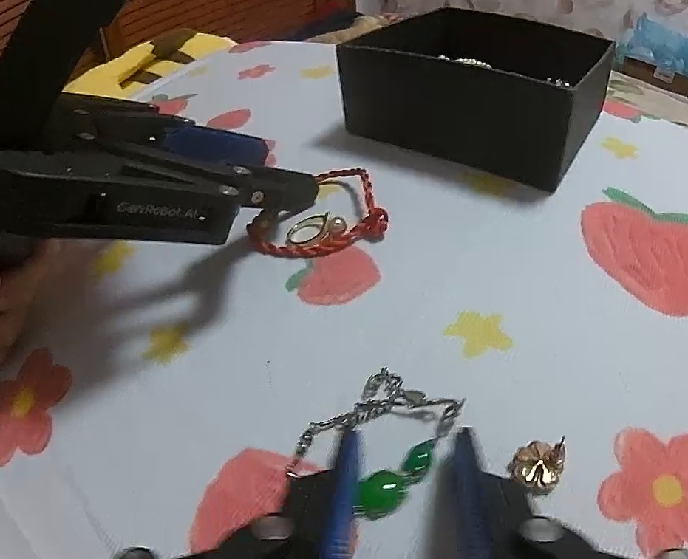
Judging by eye, the spot at [554, 473] is 0.110 meters from the camera.
Taking depth into account, the spot at [554, 473] and the spot at [576, 381] are 0.036 meters apart.
In this photo, of the spot at [463, 471] and the spot at [576, 381], the more distant one is the spot at [576, 381].
The distance separating the spot at [519, 263] and the spot at [491, 479] is roughly 0.105 meters.
Subtracting the depth of the spot at [397, 399] from that of the spot at [519, 263] gives 0.035 meters.
Seen from the camera, the spot at [491, 479] lies at a depth of 0.089 meters.
From the lens, the spot at [313, 525] is about 0.079 meters away.
